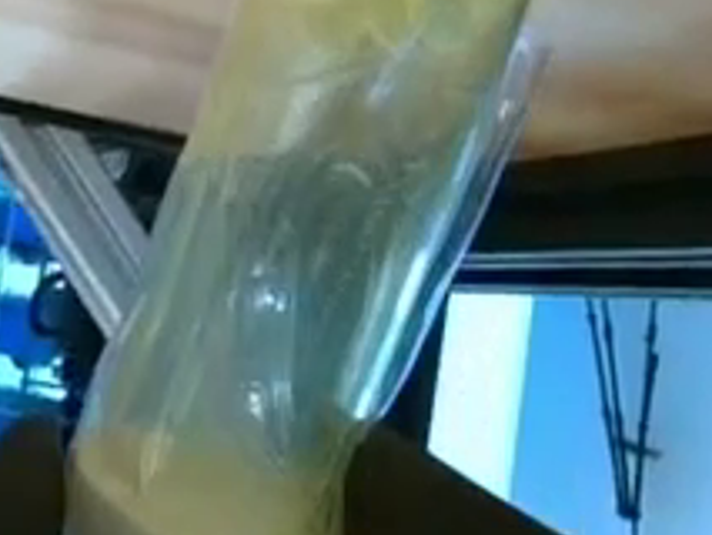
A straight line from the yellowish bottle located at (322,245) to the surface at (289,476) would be 2.0 cm long.
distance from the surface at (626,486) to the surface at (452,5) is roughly 259.0 cm
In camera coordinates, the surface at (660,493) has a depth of 255.5 cm.
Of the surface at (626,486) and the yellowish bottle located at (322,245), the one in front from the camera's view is the yellowish bottle located at (322,245).
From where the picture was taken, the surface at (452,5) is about 9.6 cm away.
